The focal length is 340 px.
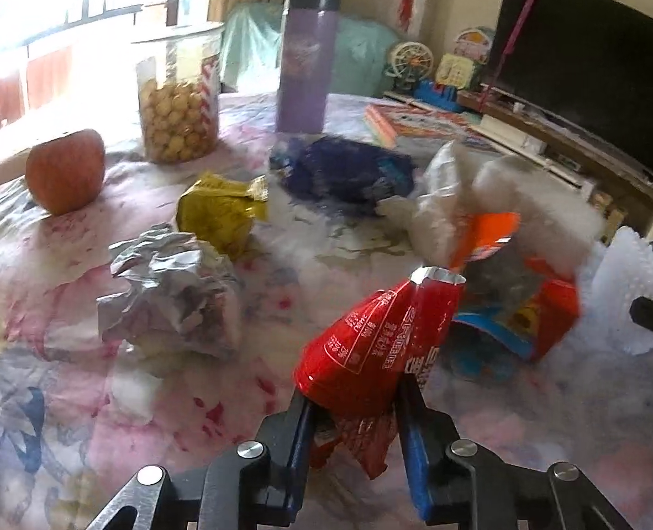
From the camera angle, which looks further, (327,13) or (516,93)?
(516,93)

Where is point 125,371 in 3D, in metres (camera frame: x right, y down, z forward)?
(-0.116, 0.057, 0.167)

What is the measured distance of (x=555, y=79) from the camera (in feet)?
3.69

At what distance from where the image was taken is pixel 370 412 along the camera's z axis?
97 millimetres

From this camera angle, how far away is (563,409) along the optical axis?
0.17m

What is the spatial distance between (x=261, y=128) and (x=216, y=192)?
0.25 m

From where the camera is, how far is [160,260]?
5.83 inches

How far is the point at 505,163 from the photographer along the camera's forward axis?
20.8 cm

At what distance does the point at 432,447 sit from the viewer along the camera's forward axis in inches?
2.84

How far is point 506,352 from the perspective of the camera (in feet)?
0.65

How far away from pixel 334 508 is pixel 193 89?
0.38m

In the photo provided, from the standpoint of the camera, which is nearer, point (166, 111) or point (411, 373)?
point (411, 373)

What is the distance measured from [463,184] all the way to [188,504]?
23.3cm

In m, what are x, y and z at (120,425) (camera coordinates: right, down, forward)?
(-0.110, 0.079, 0.143)

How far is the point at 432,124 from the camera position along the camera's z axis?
434 mm

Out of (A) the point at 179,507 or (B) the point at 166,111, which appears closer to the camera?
(A) the point at 179,507

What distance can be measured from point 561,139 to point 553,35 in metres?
0.54

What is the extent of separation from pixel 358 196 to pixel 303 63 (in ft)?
0.68

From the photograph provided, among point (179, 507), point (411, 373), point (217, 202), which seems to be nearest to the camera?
point (179, 507)

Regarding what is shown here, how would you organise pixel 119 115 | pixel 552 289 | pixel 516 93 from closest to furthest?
pixel 552 289, pixel 119 115, pixel 516 93

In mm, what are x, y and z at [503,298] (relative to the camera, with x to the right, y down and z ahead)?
(94, 16, 167)

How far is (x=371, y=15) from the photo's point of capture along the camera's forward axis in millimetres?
1739

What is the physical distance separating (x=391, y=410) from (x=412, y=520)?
0.07 m
